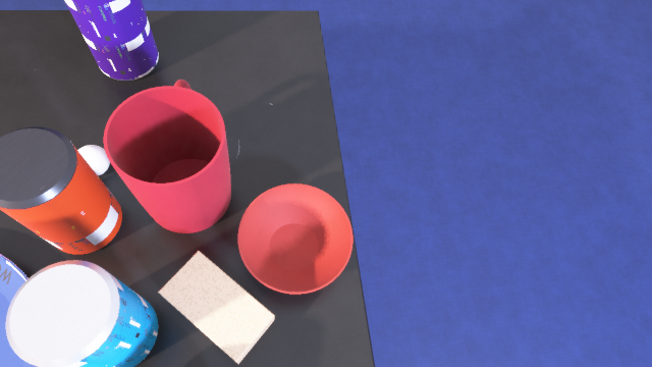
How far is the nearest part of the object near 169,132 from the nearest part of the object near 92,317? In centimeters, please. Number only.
6.3
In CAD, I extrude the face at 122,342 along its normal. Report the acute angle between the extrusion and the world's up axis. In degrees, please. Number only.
90
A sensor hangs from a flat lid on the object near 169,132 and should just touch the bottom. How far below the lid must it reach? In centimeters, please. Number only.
11.5
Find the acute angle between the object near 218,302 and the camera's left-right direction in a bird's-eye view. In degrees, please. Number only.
38
